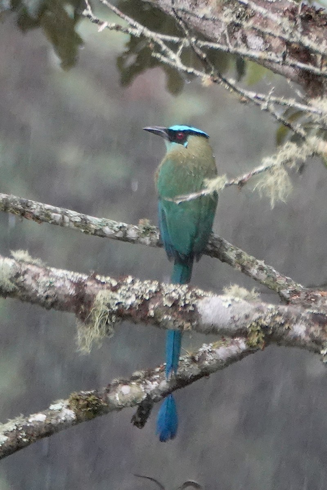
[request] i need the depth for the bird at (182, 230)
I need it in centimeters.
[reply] Roughly 105.9 cm from the viewpoint.
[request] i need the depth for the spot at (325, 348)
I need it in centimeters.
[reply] Roughly 83.5 cm from the viewpoint.
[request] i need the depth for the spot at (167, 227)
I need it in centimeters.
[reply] Roughly 106.4 cm from the viewpoint.
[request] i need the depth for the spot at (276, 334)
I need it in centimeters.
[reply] Roughly 83.4 cm from the viewpoint.
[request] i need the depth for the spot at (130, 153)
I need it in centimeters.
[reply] Roughly 129.1 cm from the viewpoint.
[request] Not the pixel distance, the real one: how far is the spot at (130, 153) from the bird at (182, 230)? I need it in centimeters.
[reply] Estimated: 27.7 cm.
